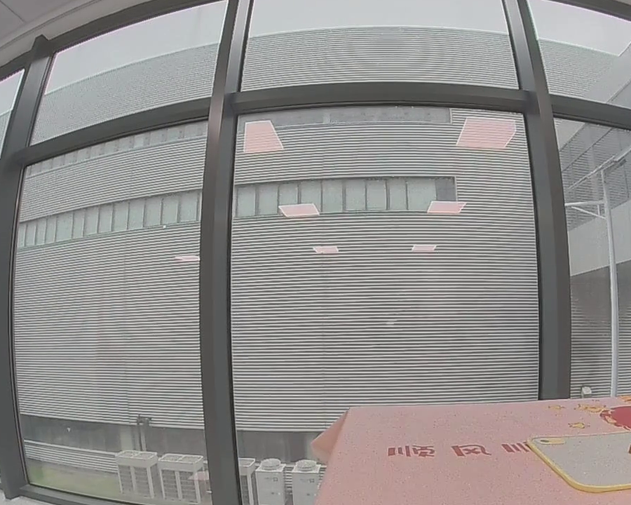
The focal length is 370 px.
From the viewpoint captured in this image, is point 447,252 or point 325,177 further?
point 325,177

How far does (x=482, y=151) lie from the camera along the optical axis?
163.4cm

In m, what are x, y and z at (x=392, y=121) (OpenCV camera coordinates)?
(0.351, -0.634, 1.729)

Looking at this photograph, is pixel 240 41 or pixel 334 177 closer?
pixel 334 177

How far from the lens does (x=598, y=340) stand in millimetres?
1324

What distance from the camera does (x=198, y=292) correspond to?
5.525ft

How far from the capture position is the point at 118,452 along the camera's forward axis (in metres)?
1.61

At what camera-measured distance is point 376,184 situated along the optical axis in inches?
66.13

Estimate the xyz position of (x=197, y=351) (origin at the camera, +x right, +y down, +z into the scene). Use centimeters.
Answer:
(-55.3, 43.6, 162.7)

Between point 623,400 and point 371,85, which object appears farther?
point 371,85

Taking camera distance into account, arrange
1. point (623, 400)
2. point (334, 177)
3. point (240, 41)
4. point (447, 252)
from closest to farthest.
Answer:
point (623, 400)
point (447, 252)
point (334, 177)
point (240, 41)

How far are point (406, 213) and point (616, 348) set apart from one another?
3.855 feet

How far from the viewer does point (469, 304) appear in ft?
4.92

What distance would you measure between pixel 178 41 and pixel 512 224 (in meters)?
2.04

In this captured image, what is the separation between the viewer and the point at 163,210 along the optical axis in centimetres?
180.5

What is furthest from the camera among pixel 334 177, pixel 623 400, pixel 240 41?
pixel 240 41

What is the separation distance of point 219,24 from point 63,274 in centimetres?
159.2

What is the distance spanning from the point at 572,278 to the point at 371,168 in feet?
3.41

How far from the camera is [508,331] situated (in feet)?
4.74

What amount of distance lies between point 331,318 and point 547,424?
113.0 cm

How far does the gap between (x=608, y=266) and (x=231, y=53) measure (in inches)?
82.20

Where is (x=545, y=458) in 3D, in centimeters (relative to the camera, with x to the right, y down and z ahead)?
(29.2, 25.1, 35.6)

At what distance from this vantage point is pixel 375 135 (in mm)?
1729
